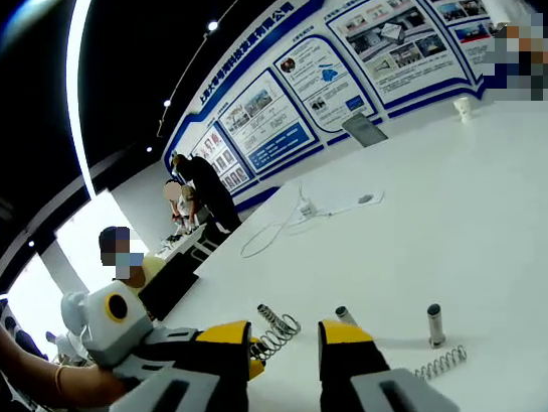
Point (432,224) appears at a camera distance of 259 mm.
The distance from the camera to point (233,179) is 3527 mm.
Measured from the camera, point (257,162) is 3013 mm away.
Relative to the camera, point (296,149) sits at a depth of 2557 mm.
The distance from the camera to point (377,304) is 210 mm.
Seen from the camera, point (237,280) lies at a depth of 510 mm.
